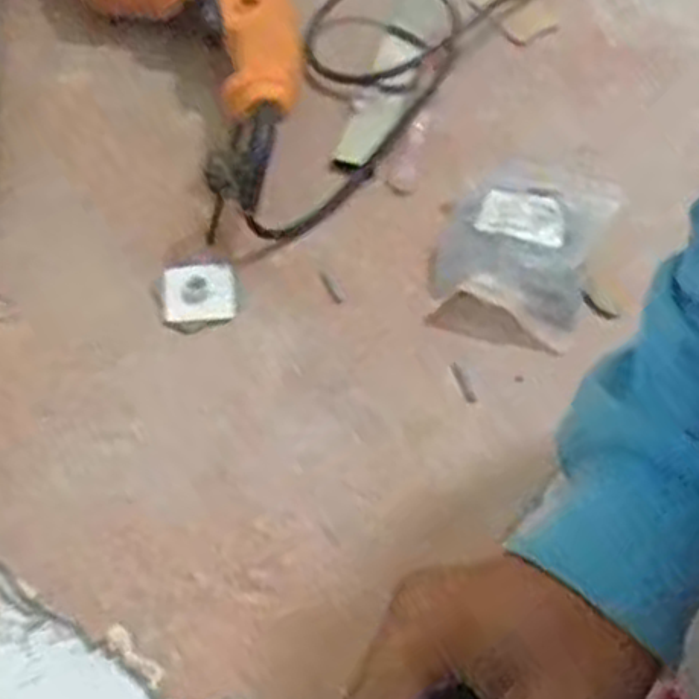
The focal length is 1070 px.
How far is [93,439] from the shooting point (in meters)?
0.56

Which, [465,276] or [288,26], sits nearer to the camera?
[465,276]

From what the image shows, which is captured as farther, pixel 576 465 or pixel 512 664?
pixel 576 465

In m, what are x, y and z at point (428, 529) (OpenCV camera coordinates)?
(0.040, 0.091, 0.551)

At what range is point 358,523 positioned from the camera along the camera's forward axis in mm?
548

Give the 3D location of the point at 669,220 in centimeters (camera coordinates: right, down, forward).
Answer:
(20.1, -8.2, 68.4)

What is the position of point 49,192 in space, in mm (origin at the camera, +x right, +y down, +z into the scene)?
(-185, -97, 651)

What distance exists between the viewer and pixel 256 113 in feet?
1.99

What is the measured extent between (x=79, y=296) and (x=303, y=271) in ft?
0.43

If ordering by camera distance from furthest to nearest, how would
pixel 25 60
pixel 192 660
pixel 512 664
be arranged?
pixel 25 60
pixel 192 660
pixel 512 664

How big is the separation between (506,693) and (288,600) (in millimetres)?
189

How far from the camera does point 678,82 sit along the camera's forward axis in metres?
0.69

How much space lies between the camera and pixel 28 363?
0.59 metres

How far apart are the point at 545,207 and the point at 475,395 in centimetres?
11.6

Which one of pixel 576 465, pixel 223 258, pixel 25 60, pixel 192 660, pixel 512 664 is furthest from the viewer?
pixel 25 60

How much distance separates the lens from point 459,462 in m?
0.57

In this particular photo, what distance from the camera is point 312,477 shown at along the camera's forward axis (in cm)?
55.7

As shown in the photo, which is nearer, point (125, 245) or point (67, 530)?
point (67, 530)

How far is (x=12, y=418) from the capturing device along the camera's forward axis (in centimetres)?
56.7

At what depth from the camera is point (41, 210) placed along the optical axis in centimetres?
64.5

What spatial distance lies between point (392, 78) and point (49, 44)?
9.05 inches

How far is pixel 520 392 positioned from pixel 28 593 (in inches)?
10.85

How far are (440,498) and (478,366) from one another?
7.9 centimetres
